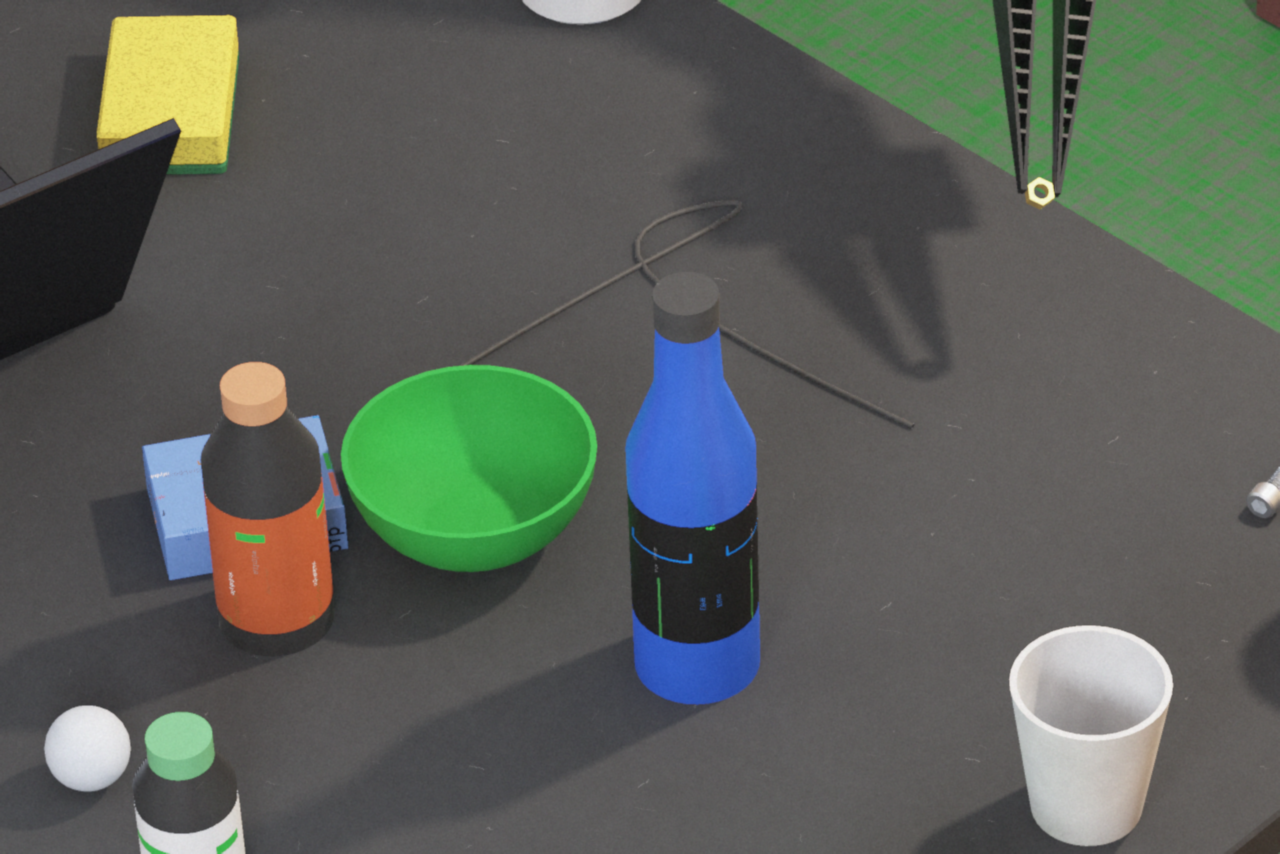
Q: Are the camera and point (1130, 821) separated by more than 10 feet? Return a boolean.
A: False
Q: How far into the scene is the bowl at (469, 465), counting from the camera (feet)? A rough figure will do. Just the number.
A: 9
Q: Please verify whether the lens is less than 10 feet from the ball at (87, 748). Return a boolean.
A: True
Q: Range to the bottle at (692, 510) (feet)? A rough figure will do. Just the number.
A: 8
Q: So how far away from us is point (77, 841) in this picture (feet)? A rough figure will do. Just the number.
A: 8
